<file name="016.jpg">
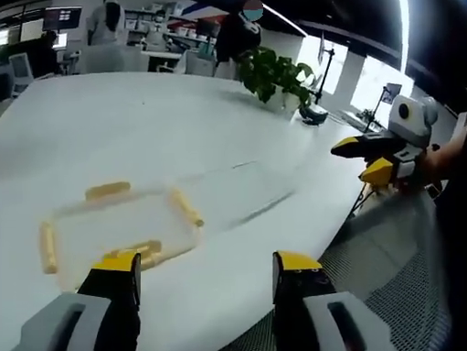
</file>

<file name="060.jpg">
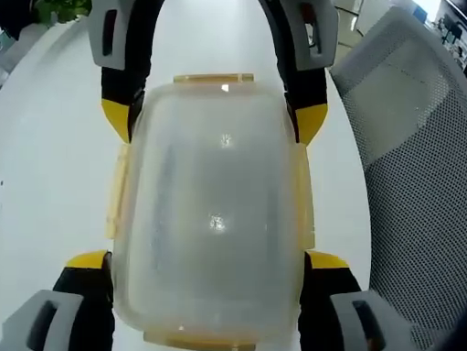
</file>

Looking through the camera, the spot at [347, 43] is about 1498 mm away.
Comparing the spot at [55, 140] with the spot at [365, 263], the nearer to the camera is the spot at [365, 263].
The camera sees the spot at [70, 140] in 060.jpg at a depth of 201 mm.
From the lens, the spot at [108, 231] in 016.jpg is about 186 mm away.
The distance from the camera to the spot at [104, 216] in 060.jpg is 168 mm.
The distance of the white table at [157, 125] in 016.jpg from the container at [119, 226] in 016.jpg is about 301 mm.
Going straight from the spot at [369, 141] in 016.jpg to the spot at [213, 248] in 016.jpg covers 272 mm.
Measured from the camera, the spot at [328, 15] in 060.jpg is 57 mm away.
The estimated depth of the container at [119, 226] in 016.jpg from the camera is 197 mm.
